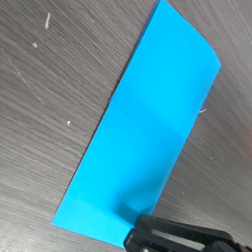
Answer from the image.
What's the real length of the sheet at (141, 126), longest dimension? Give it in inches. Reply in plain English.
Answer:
Based on the photo, the length of the sheet at (141, 126) is estimated at 8.3 in.
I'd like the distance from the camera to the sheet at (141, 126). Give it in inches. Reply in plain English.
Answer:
The depth at the sheet at (141, 126) is 8.5 in.
